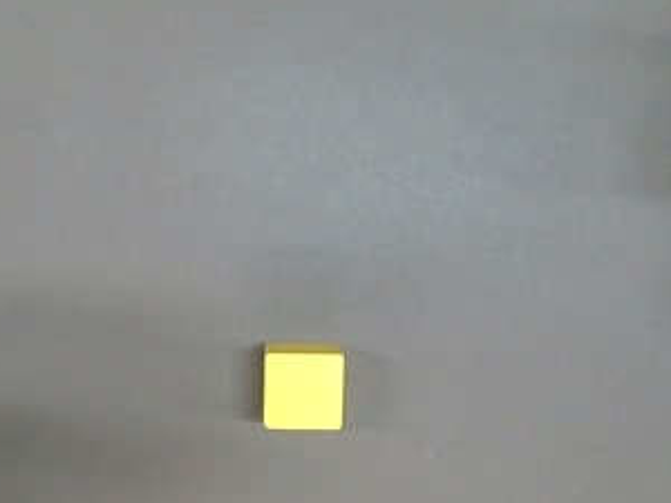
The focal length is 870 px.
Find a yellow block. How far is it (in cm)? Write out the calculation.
Position in the image: (305, 374)
Endpoints: (304, 345), (304, 430)
Size in pixels = 430 - 345 = 85 px
True size ≈ 5.4 cm
Distance = focal length × true size / size in pixels = 870 × 5.4 / 85 = 55.3 cm
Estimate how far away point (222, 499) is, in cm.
60.6
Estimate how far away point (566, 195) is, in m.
0.574
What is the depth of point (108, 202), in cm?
56.6
